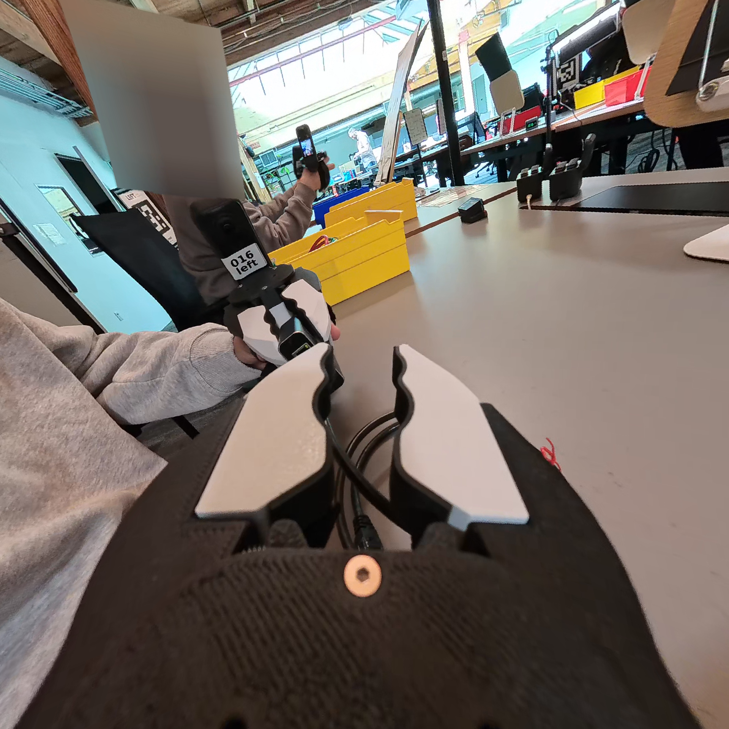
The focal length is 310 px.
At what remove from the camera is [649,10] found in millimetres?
1295

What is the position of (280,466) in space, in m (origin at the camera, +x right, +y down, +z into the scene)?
(-0.020, 0.024, 0.073)

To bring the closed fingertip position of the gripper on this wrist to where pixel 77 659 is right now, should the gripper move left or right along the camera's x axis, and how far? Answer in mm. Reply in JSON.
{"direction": "left", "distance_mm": 41}

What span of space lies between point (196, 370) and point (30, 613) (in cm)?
23.1

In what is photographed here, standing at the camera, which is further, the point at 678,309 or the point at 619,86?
the point at 619,86

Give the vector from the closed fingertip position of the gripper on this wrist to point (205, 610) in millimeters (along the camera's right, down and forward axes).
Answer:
(-24, 44, -99)

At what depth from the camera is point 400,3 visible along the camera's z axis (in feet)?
15.16

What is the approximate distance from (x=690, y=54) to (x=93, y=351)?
0.70 meters

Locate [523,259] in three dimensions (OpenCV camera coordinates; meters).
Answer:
(0.232, -0.153, 0.447)

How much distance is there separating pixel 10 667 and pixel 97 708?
10.29 inches

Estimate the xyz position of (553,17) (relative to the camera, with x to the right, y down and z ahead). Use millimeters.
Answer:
(3038, -5596, 4929)

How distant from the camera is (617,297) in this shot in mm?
301

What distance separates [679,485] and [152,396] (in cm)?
48.4

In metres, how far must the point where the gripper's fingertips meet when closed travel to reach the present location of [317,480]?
0.08

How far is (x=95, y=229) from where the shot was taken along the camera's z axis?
98.2 cm

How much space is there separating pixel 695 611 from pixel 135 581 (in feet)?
0.64

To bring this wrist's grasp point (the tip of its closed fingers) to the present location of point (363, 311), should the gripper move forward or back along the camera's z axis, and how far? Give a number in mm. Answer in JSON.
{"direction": "forward", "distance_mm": 350}

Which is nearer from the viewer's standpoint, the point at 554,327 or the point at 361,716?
the point at 361,716

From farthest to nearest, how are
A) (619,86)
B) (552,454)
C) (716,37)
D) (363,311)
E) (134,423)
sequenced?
(619,86) > (363,311) > (134,423) > (716,37) > (552,454)

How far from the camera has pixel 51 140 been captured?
13.055ft

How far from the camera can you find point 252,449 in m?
0.08

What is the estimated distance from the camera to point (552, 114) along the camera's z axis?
1.93 meters

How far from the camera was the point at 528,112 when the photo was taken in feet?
8.08

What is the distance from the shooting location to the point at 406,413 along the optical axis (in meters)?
0.10

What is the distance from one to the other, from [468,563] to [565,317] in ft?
1.05

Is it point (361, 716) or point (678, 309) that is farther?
point (678, 309)

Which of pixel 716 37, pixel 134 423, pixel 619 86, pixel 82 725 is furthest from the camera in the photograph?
pixel 619 86
